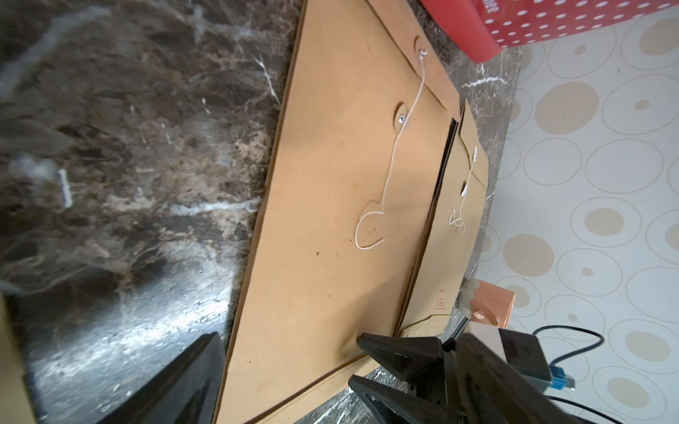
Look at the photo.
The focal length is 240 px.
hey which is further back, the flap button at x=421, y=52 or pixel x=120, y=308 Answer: The flap button at x=421, y=52.
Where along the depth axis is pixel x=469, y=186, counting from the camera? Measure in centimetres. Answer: Roughly 41.6 cm.
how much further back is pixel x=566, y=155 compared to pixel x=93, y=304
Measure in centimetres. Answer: Roughly 45.7 cm.
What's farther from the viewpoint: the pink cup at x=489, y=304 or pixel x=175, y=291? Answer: The pink cup at x=489, y=304.
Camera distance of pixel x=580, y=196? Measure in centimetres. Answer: Roughly 54.2 cm.
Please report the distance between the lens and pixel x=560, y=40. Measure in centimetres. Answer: Roughly 54.0 cm.
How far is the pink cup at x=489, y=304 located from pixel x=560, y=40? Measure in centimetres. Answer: Roughly 58.2 cm.
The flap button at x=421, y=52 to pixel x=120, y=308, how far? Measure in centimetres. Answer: Roughly 27.4 cm.
